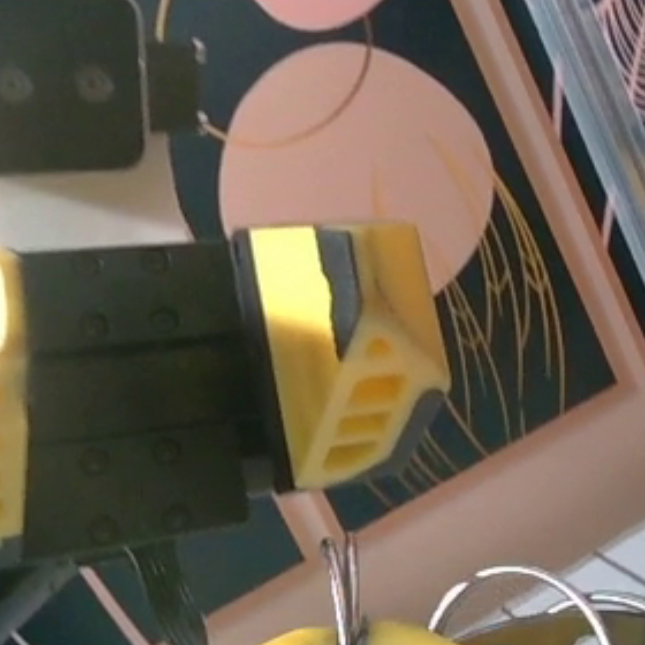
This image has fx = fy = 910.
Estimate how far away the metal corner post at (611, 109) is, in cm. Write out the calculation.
Actual size ≈ 5.1 cm
Edge pixels: (577, 124), (630, 101)
Size in pixels = √((630 − 577)² + (124 − 101)²) = 58 px
Distance from the camera = focal length × actual size ÷ size in pixels = 910 × 5.1 ÷ 58 = 80.0 cm
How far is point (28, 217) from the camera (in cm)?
20.9
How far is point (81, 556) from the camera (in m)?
0.20
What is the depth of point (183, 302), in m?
0.21
